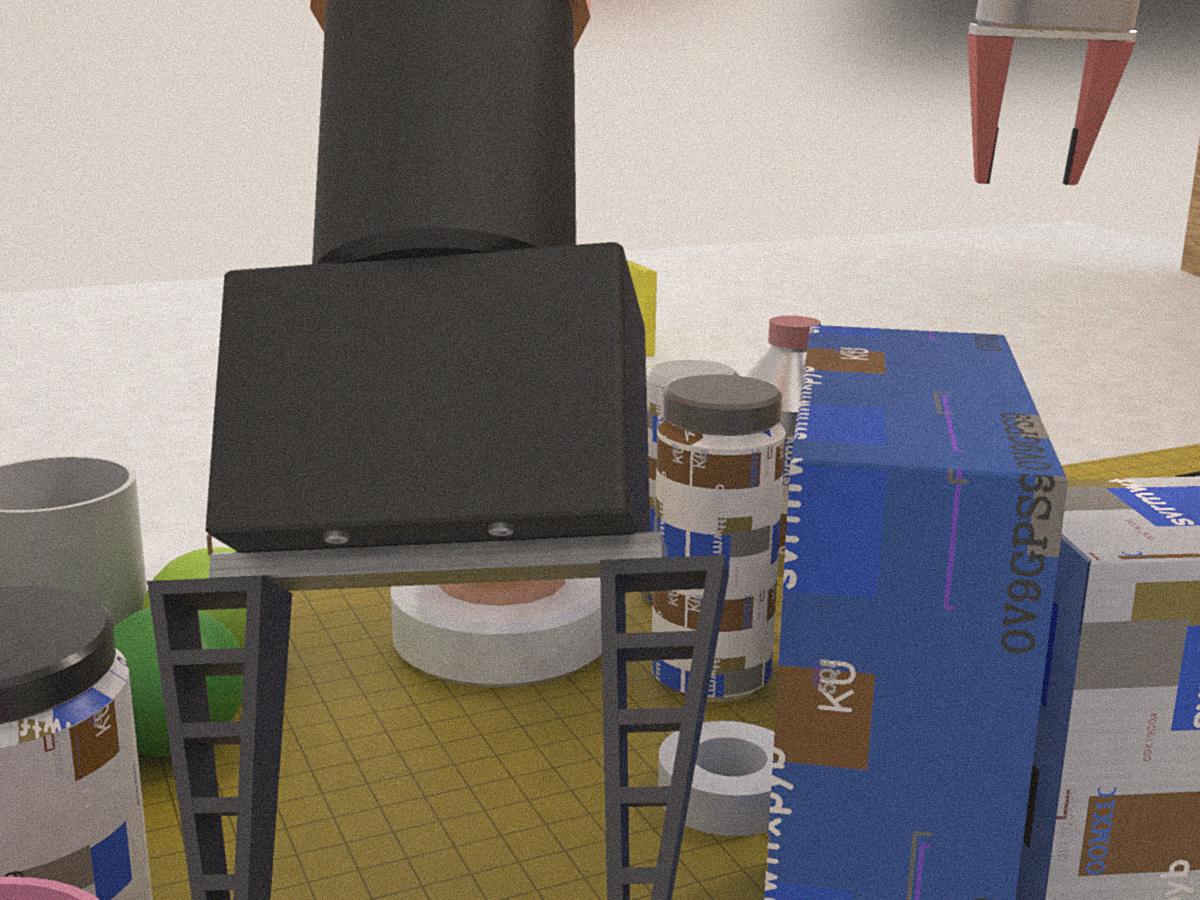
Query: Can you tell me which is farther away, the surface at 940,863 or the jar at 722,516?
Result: jar at 722,516
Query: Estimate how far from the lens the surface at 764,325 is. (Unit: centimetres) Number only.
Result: 437.8
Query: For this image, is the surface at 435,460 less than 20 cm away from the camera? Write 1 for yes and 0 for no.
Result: 0
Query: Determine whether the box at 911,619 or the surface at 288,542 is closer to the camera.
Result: surface at 288,542
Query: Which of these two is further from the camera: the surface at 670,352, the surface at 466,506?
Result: surface at 670,352
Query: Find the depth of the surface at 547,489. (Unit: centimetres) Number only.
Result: 27.1
